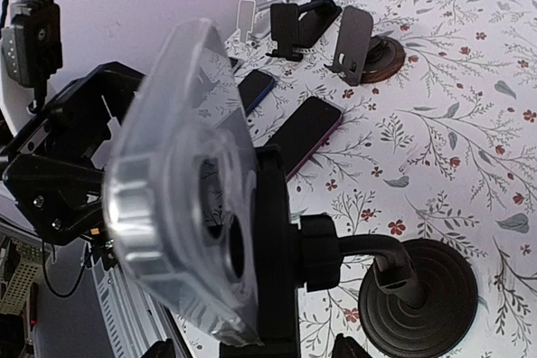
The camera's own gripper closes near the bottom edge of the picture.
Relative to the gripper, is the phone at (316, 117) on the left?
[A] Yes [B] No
B
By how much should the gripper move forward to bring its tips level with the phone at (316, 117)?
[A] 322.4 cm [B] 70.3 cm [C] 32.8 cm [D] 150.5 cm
C
